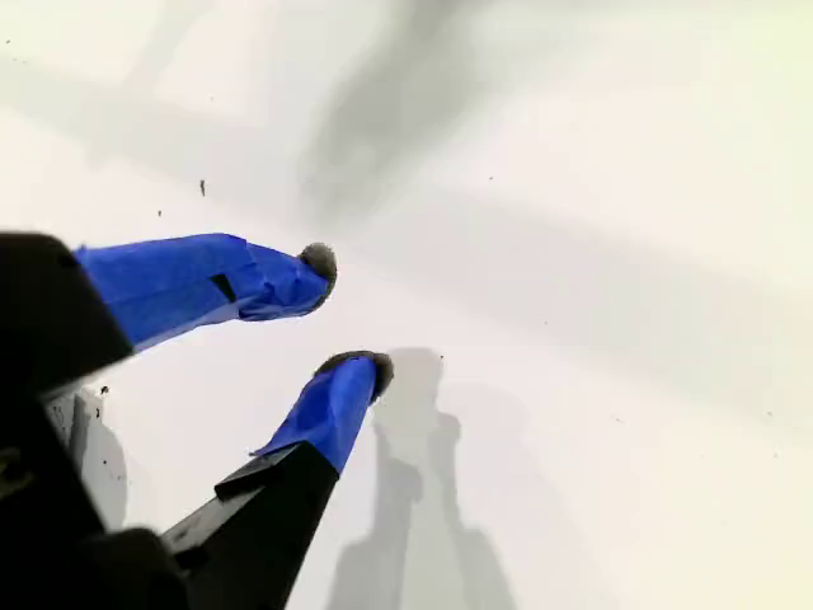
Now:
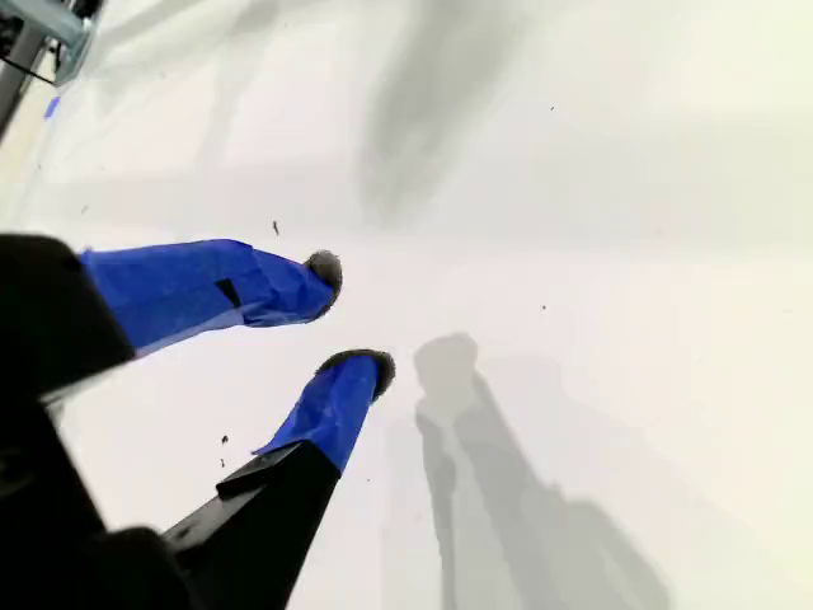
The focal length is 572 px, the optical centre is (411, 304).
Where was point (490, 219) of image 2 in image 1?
[424, 256]
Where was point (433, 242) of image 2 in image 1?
[367, 260]
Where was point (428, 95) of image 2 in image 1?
[390, 113]
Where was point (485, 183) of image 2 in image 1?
[426, 221]
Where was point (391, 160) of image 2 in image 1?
[342, 165]
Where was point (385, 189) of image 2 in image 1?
[330, 192]
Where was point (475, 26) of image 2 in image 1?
[448, 62]
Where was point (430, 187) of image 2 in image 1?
[374, 205]
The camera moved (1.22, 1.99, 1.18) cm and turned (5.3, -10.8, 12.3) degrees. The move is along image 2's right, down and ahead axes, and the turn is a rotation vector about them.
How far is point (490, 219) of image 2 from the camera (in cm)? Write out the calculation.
In image 1: (424, 256)
Lens distortion: small
Without the rotation = (424, 256) rotated by (-5.3, 10.8, -12.3) degrees = (528, 295)
Parallax in y = 295 - 219 = 76 px
Pixels from centre = 295 - 304 = -9 px
Depth = (focal length · move down - pixels from centre · move ahead) / parallax = (572 · 1.99 - (-9) · 1.18) / 76 = (1138.28 - (-10.62)) / 76 = 1148.9 / 76 = 15.1 cm
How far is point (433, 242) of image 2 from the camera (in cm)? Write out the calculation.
In image 1: (367, 260)
Lens distortion: small
Without the rotation = (367, 260) rotated by (-5.3, 10.8, -12.3) degrees = (472, 312)
Parallax in y = 312 - 242 = 70 px
Pixels from centre = 312 - 304 = 8 px
Depth = (focal length · move down - pixels from centre · move ahead) / parallax = (572 · 1.99 - 8 · 1.18) / 70 = (1138.28 - 9.44) / 70 = 1128.84 / 70 = 16.1 cm
